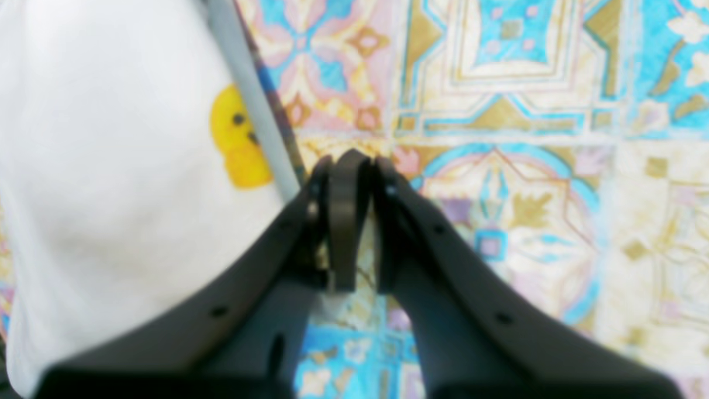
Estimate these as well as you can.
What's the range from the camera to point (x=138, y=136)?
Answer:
15.9cm
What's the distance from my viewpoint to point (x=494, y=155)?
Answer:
13.4cm
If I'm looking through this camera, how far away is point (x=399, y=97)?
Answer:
14.1cm
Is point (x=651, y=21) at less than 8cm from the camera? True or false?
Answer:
False
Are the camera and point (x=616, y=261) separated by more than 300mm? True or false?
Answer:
False
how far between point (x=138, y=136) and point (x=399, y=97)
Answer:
12.9cm
